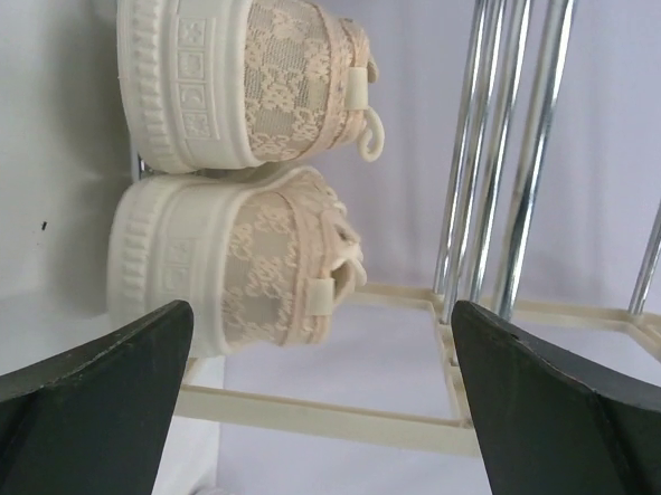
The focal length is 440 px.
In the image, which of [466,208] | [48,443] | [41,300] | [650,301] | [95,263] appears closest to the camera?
[48,443]

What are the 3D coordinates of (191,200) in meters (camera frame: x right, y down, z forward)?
(-0.056, -0.019, 0.177)

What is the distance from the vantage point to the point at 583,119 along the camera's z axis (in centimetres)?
37.8

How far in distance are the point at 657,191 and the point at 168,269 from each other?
0.411m

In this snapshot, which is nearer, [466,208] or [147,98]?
[147,98]

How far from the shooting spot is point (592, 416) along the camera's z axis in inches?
2.82

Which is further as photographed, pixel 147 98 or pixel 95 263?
pixel 95 263

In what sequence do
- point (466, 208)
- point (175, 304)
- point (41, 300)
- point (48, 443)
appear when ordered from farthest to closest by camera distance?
point (466, 208), point (41, 300), point (175, 304), point (48, 443)

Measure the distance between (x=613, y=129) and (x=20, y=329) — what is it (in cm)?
44.3

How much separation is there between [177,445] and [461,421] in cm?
21.4

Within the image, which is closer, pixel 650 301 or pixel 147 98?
pixel 147 98

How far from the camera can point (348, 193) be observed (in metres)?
0.401

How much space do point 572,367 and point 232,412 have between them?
180mm

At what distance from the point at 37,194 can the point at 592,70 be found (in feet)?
1.370

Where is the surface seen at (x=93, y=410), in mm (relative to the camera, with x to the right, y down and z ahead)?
(-47, 33, 86)

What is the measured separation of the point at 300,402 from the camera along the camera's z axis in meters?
0.225

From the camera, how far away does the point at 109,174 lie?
0.207 meters

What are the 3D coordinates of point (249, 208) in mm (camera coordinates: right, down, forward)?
(-33, -16, 182)

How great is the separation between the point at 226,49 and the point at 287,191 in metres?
0.068

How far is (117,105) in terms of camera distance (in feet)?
0.684

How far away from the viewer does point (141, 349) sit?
109 millimetres

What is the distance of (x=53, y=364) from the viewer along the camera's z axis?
90mm

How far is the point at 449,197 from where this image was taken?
0.358 metres
